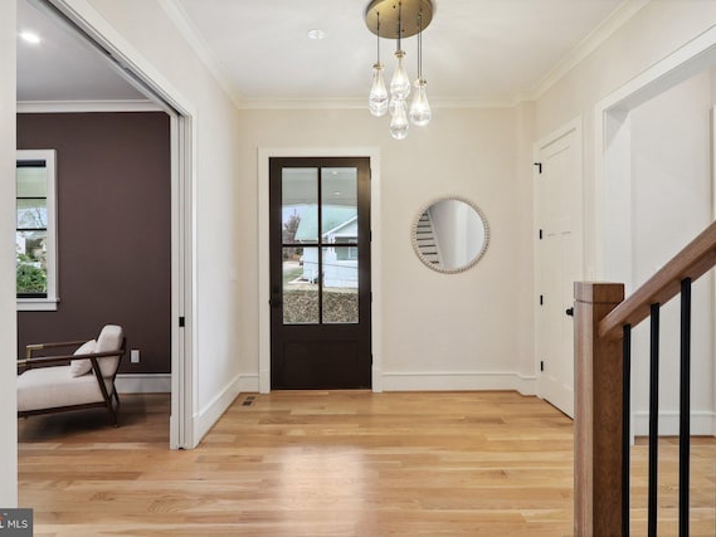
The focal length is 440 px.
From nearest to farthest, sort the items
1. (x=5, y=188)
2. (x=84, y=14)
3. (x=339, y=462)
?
(x=5, y=188) < (x=84, y=14) < (x=339, y=462)

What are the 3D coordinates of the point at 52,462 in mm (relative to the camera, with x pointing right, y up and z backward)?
(-1863, -1179, -2653)

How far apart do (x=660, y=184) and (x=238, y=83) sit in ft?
10.7

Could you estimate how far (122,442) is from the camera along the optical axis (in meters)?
2.97

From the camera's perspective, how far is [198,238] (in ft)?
9.78

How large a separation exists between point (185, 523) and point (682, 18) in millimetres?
3465

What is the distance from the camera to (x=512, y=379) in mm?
4138

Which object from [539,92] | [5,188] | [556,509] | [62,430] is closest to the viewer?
[5,188]

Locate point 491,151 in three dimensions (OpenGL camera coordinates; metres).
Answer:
(1.24, 1.09, -4.14)

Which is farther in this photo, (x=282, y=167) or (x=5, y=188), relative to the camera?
(x=282, y=167)

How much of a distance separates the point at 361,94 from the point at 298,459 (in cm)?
303

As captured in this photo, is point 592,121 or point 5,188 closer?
point 5,188

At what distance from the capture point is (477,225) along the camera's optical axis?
414 centimetres

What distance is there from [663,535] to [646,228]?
6.23 ft

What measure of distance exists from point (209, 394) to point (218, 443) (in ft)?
1.37

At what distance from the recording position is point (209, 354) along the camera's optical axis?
10.7 feet

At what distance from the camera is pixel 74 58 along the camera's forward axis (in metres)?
3.12

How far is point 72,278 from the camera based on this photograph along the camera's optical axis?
4.02m

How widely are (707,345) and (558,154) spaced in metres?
1.72

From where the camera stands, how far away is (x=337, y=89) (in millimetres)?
3860

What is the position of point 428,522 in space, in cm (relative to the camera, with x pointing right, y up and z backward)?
(33, -118, -206)

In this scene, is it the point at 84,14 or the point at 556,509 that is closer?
the point at 84,14

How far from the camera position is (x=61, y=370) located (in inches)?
135
